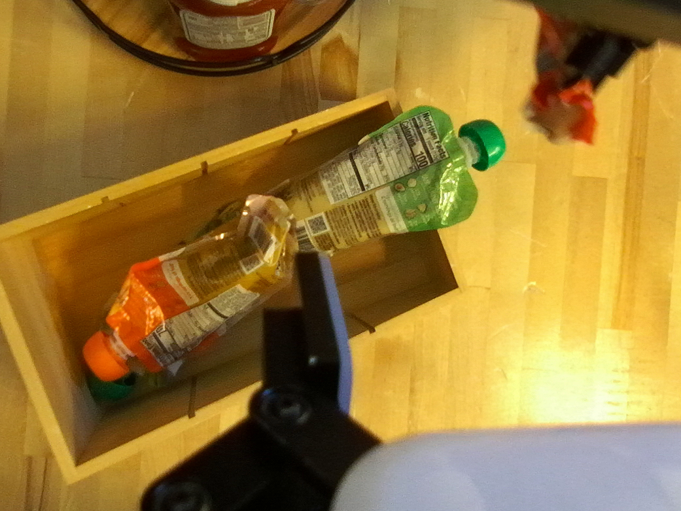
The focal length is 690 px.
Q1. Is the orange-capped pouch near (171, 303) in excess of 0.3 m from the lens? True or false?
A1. True.

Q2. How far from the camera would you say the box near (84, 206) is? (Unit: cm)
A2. 36.9 cm.

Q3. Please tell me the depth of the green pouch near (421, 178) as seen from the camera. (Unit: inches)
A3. The depth is 17.7 in.

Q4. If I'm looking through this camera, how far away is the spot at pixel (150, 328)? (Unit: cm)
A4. Estimated at 42.9 cm.

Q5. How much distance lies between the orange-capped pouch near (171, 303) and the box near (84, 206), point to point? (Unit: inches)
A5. I'd say 3.5 in.

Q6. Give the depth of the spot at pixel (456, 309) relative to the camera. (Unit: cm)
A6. About 53.4 cm.

